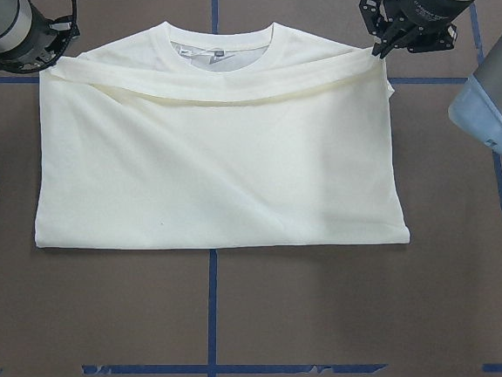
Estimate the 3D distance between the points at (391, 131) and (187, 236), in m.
0.313
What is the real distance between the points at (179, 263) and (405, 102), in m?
0.400
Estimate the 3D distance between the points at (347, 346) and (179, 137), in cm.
35.3
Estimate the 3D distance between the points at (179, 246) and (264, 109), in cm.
22.8
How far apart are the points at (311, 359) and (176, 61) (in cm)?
45.5
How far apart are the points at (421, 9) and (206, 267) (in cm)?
41.1
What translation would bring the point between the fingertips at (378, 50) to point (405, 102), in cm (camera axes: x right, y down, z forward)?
5.7, 6.4, 7.1
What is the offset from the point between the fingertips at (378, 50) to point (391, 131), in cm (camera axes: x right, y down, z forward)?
2.3, 10.8, 2.0
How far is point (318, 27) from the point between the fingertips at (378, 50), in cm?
14.1
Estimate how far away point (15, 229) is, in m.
0.819
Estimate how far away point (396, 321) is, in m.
0.785
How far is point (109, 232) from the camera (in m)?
0.798
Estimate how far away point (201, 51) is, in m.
0.907
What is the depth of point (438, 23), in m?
0.678
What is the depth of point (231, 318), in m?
0.780
